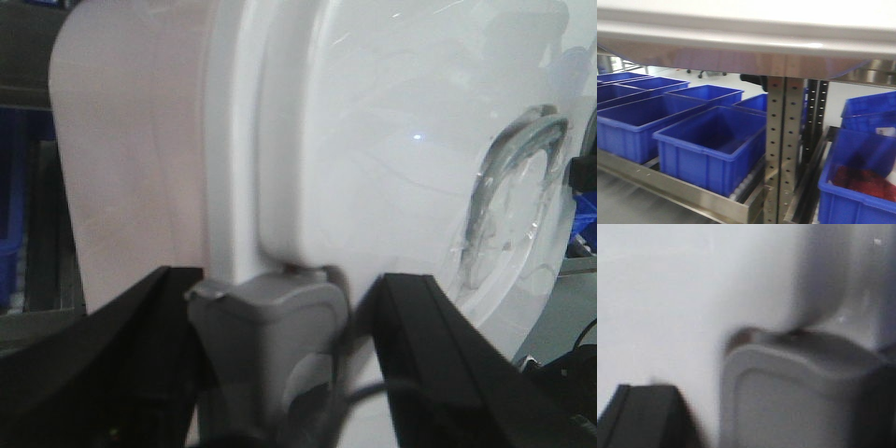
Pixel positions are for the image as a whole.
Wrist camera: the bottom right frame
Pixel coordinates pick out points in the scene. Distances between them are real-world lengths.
Tell me the distance between pixel (819, 340) and pixel (702, 349).

roughly 0.027 meters

What's the camera's distance to pixel (702, 349)?

The camera is 0.104 meters from pixel (702, 349).

How far into the scene is pixel (724, 341), counting from the camera?

Estimated at 0.099 meters.

Pixel (630, 351) is how far from the camera?

Roughly 0.126 meters.

Estimate how far from the lens pixel (819, 340) is.

Its depth is about 0.086 meters.

What is the distance between pixel (743, 226) and pixel (882, 266), measured point to point?

Around 0.022 meters.

What depth does the camera see pixel (817, 230) at?

Looks like 0.077 meters.

